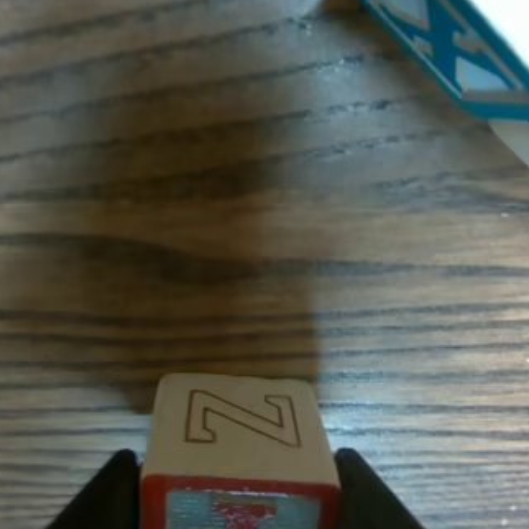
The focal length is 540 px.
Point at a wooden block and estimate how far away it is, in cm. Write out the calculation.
Pixel: (242, 492)
Endpoints: (141, 478), (337, 485)
Size in the image = √((337 - 141)² + (485 - 478)²) = 196 px
Real size ≈ 2.9 cm
Distance = focal length · real size / size in the image = 540 · 2.9 / 196 = 8.0 cm
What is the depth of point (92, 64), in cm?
8.6
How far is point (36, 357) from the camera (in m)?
0.103
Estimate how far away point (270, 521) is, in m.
0.078
